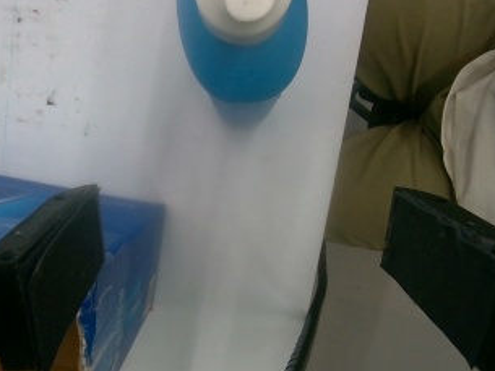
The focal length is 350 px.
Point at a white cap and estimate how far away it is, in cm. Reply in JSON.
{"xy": [242, 8], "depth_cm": 10.6}
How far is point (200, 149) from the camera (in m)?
0.309
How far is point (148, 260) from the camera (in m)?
0.271
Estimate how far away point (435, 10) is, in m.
0.388
